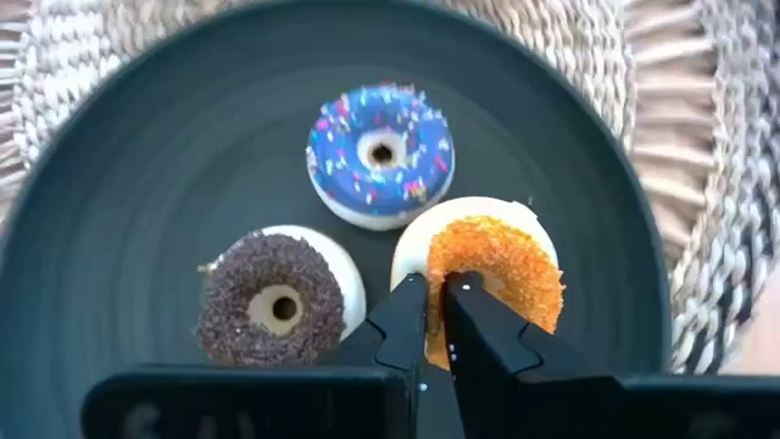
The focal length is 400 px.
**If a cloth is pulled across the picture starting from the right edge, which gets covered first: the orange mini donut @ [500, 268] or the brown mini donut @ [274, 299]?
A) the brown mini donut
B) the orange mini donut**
B

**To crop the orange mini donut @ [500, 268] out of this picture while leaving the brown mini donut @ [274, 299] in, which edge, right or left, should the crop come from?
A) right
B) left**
A

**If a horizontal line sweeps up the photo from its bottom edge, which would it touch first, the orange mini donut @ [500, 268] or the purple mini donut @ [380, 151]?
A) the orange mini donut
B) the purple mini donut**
A

